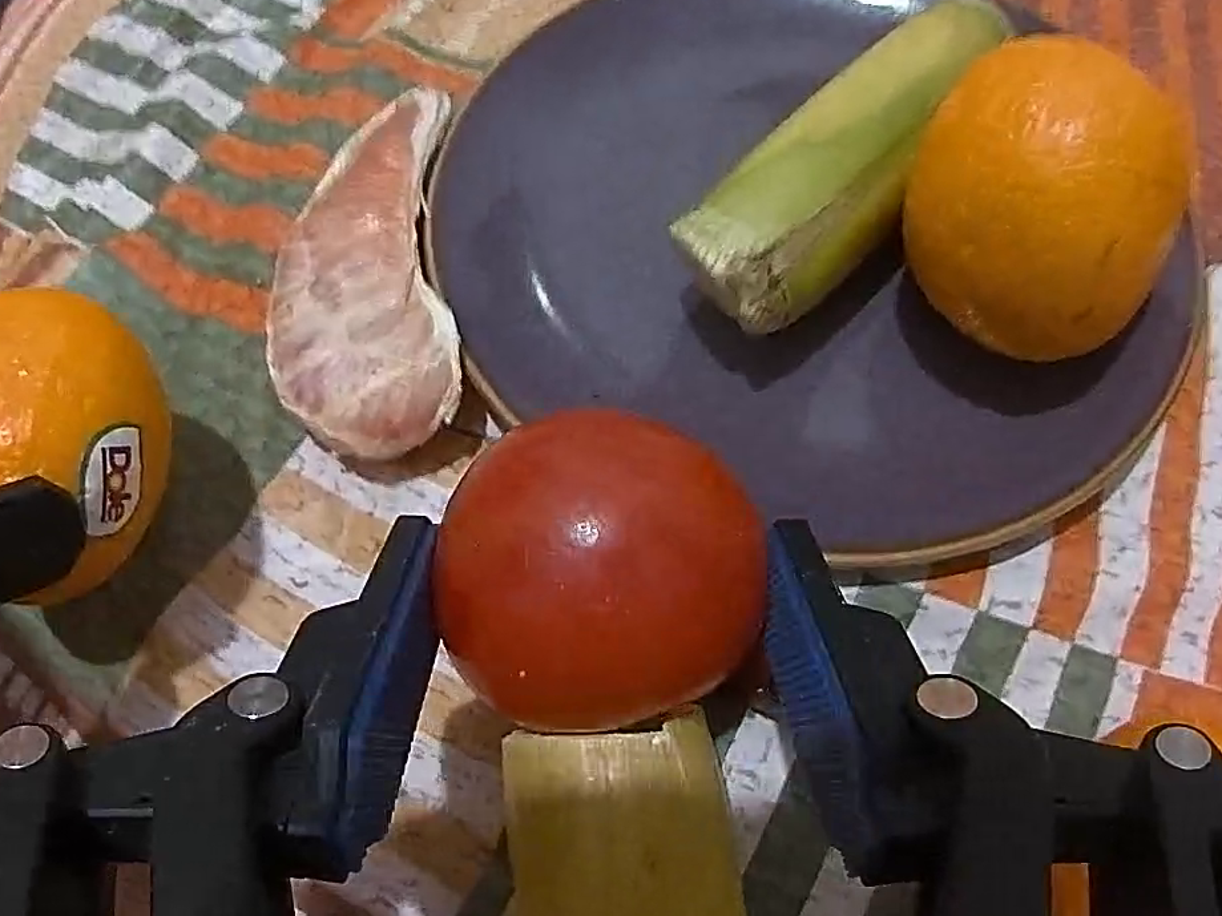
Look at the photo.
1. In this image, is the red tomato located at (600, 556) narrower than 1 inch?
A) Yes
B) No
B
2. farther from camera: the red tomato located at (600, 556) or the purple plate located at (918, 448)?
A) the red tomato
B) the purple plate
B
